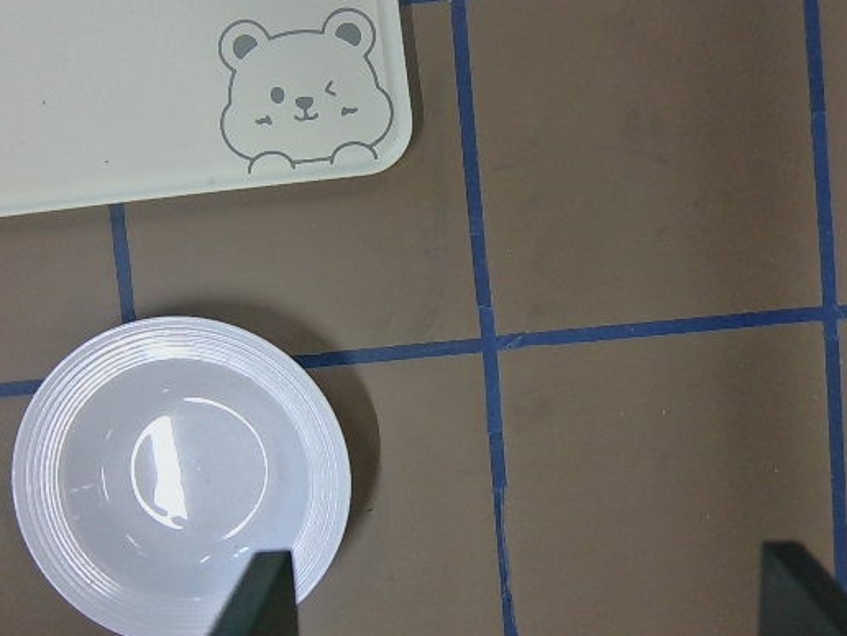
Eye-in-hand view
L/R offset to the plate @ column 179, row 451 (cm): left 21.1
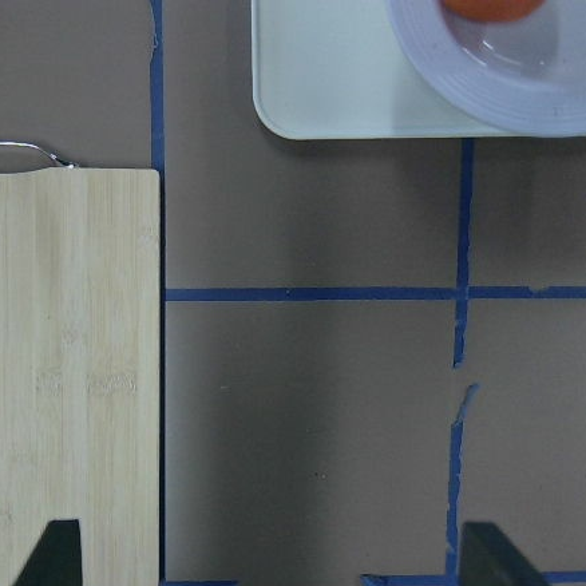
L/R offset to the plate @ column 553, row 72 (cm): right 23.2
